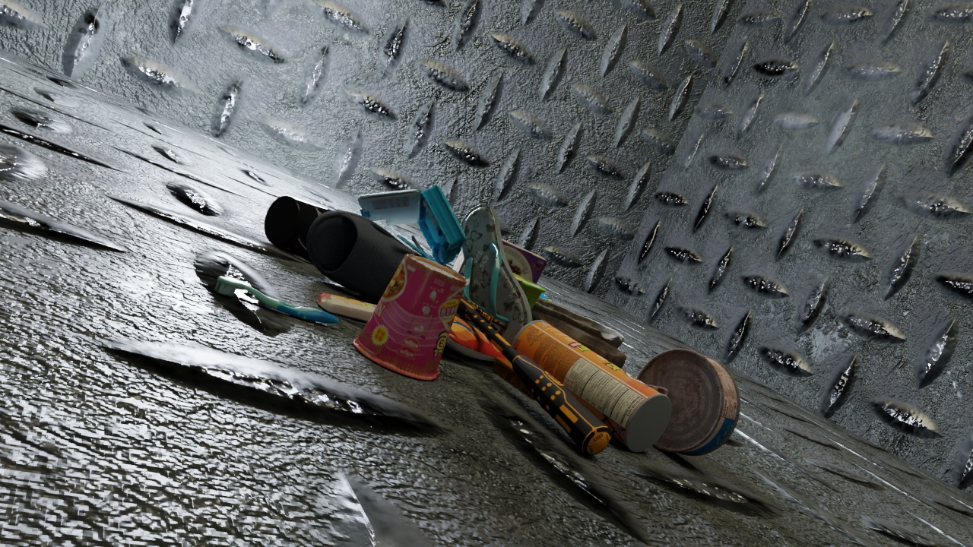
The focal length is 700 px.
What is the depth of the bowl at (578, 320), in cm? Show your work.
Edge pixels: (536, 303), (622, 342)
Actual span ≈ 16.7 cm
Apparent span = sqrt((622 - 536)^2 + (342 - 303)^2) = 94 px
Depth = focal length * actual span / apparent span = 700 * 16.7 / 94 = 124.4 cm
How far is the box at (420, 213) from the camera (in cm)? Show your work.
Edge pixels: (360, 196), (457, 255)
Actual span ≈ 17.7 cm
Apparent span = sqrt((457 - 360)^2 + (255 - 196)^2) = 114 px
Depth = focal length * actual span / apparent span = 700 * 17.7 / 114 = 108.7 cm
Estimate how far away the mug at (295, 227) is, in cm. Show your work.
Edge pixels: (277, 197), (309, 259)
Actual span ≈ 10.7 cm
Apparent span = sqrt((309 - 277)^2 + (259 - 197)^2) = 70 px
Depth = focal length * actual span / apparent span = 700 * 10.7 / 70 = 107.0 cm
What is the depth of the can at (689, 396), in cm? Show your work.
Edge pixels: (689, 350), (689, 455)
Actual span ≈ 13.4 cm
Apparent span = 455 - 350 = 105 px
Depth = focal length * actual span / apparent span = 700 * 13.4 / 105 = 89.3 cm
